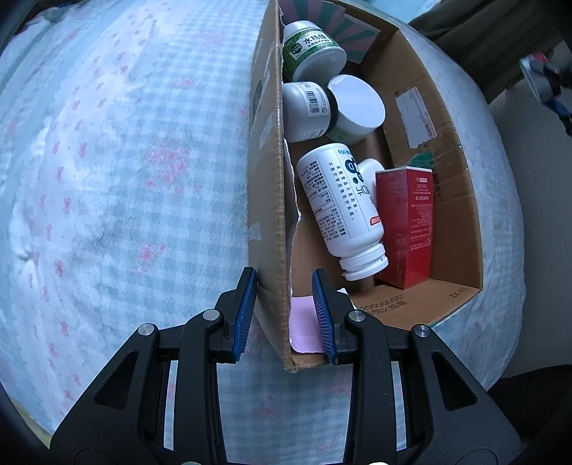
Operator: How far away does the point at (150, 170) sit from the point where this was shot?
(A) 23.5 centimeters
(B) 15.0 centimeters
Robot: (B)
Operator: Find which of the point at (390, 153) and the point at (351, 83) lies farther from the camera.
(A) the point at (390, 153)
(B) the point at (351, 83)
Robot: (A)
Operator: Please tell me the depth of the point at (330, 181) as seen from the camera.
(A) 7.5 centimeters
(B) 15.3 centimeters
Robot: (B)
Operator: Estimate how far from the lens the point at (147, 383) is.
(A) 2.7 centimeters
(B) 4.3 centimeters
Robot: (B)
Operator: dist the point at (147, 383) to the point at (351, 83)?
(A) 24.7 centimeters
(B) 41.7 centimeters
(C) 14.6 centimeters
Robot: (A)
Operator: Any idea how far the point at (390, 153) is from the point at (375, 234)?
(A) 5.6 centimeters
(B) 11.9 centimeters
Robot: (B)
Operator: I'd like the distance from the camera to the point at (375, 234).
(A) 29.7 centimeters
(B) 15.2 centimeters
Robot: (B)
